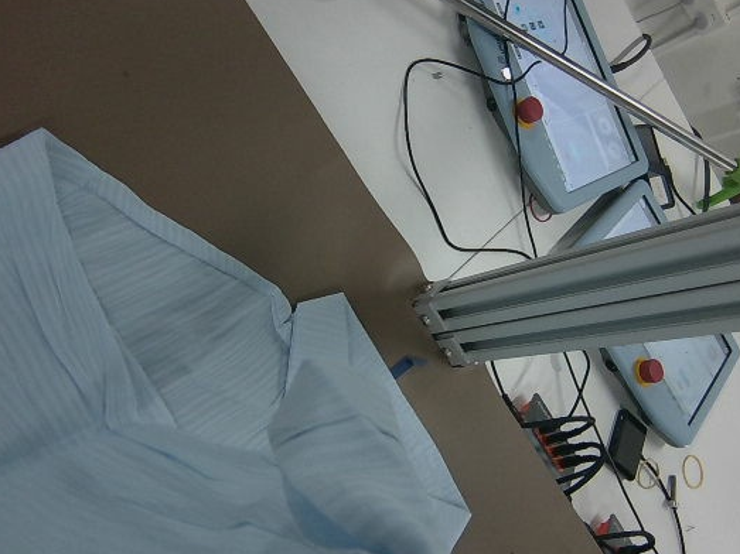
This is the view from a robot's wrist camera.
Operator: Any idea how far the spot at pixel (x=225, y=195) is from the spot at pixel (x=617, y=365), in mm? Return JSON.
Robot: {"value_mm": 529}
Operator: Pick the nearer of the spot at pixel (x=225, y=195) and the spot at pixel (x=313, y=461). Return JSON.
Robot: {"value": "spot at pixel (x=313, y=461)"}
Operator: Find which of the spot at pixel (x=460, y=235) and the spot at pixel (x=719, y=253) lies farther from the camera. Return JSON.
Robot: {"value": "spot at pixel (x=460, y=235)"}
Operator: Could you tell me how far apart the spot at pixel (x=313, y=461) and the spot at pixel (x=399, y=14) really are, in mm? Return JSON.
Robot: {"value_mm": 617}
